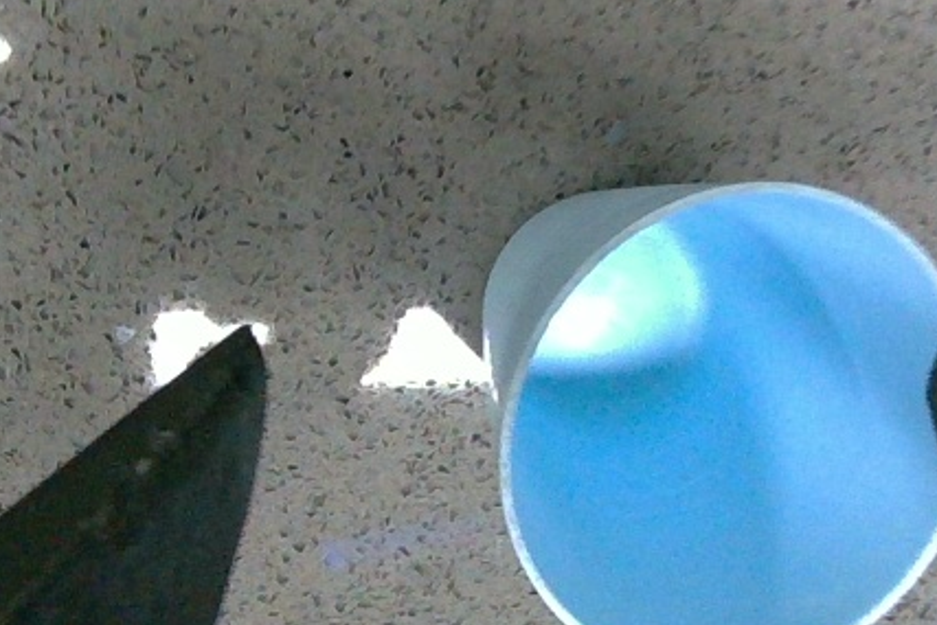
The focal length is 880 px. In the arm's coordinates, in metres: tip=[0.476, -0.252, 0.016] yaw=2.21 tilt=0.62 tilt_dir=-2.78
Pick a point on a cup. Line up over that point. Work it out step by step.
Cup: at (720, 433)
Spot straight below the gripper: (460, 312)
Gap right in the image ≈ 0.051 m
Gap up in the image ≈ -0.023 m
Image right, in the arm's axes = (cos(yaw), sin(yaw)) = (cos(2.21), sin(2.21)) = (-0.597, 0.803)
Image up, in the arm's axes = (-sin(yaw), cos(yaw)) = (-0.803, -0.597)
Move = gap right * image right + gap up * image up = 0.051 * (-0.597, 0.803) + (-0.023) * (-0.803, -0.597) = (-0.012, 0.055) m
New position = tip + move = (0.476, -0.252) + (-0.012, 0.055) = (0.464, -0.197) m
Length of the move = sqrt((-0.012)^2 + 0.055^2) = 0.056 m
Lined up already (within 0.02 m)? 0.056 >= 0.02, so no
